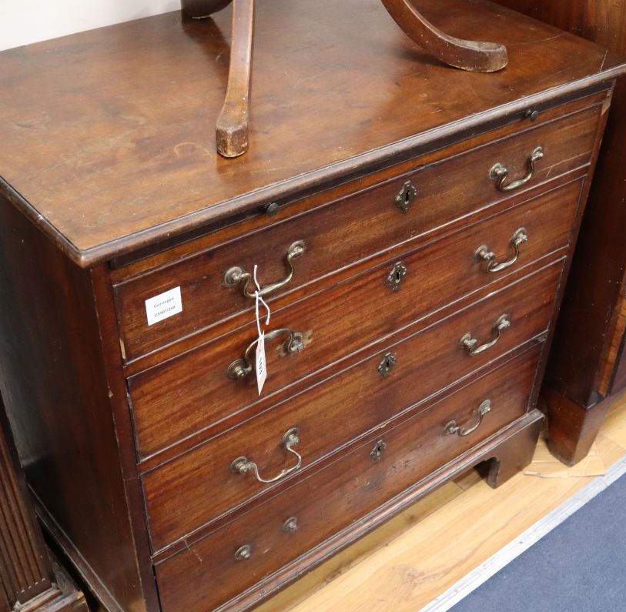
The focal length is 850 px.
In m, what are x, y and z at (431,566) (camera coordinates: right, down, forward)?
(0.23, 0.51, 1.66)

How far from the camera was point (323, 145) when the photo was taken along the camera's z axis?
3.45 feet

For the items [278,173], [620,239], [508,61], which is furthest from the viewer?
[620,239]

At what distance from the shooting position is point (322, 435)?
133cm

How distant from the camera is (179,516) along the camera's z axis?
3.91ft

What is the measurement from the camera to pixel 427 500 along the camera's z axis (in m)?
1.80

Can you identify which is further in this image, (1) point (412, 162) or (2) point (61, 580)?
(2) point (61, 580)

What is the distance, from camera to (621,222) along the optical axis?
1523mm

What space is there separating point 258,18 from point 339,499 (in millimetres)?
824

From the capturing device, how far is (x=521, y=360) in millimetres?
1624

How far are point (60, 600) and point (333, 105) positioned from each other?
3.16 ft

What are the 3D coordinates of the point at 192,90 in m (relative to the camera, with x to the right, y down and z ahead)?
(-0.17, -0.30, 1.17)

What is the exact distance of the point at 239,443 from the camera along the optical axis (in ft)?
3.95

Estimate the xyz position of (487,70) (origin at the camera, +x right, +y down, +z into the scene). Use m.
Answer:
(0.25, -0.34, 1.25)

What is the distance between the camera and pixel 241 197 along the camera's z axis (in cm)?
95

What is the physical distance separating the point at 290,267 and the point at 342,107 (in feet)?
0.78

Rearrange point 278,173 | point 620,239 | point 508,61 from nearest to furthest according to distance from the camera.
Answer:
point 278,173 < point 508,61 < point 620,239

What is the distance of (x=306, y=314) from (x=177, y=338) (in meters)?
0.21

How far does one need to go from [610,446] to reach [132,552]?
3.91 feet

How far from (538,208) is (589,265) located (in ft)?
0.95

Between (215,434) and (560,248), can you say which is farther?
(560,248)

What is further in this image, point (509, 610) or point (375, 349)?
point (509, 610)

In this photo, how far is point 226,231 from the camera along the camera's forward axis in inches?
38.8
